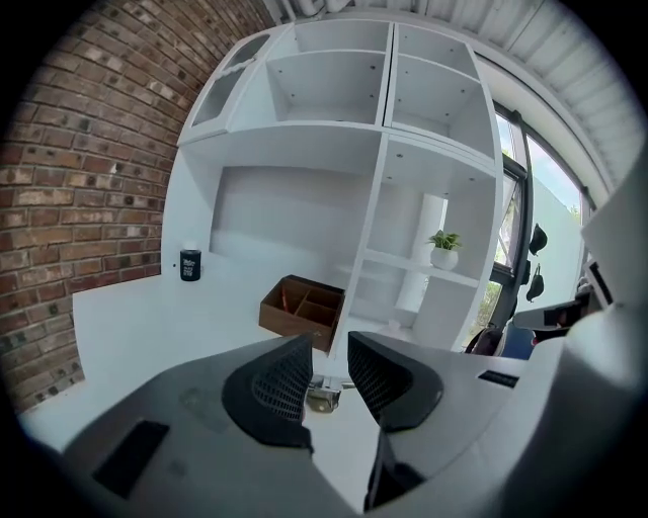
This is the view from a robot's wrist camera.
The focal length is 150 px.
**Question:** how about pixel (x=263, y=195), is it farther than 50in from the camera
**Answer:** no

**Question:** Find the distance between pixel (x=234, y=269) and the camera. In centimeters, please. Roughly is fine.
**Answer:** 63cm

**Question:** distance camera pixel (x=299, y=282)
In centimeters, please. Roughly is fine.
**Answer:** 43cm

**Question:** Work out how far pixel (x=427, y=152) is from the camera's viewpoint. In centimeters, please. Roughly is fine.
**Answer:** 24cm

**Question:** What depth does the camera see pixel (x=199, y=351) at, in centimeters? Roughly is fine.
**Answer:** 22cm

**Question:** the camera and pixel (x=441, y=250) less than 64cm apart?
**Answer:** yes

